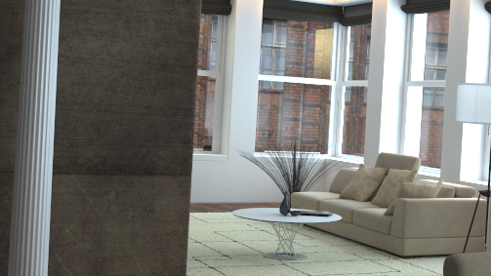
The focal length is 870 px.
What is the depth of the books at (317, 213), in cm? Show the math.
Edge pixels: (297, 212), (331, 214)
Real span ≈ 32.6 cm
Apparent span = √((331 - 297)² + (214 - 212)²) = 34 px
Distance = focal length × real span / apparent span = 870 × 32.6 / 34 = 834.2 cm
